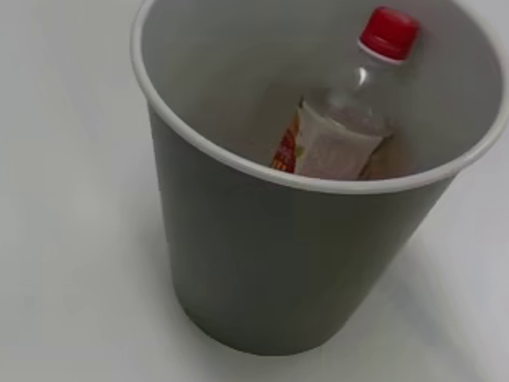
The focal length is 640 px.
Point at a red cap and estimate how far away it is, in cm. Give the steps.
Pixel: (385, 33)
Opposite edges: (369, 23), (412, 45)
Span in pixels = sqrt((412 - 369)^2 + (45 - 23)^2) = 48 px
Real span: about 3.0 cm
Depth = focal length * real span / span in pixels = 640 * 3.0 / 48 = 40.0 cm
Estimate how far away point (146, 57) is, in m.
0.35
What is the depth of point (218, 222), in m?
0.34
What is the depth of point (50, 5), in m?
0.72
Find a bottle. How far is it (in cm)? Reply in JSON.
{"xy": [343, 133], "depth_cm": 40.3}
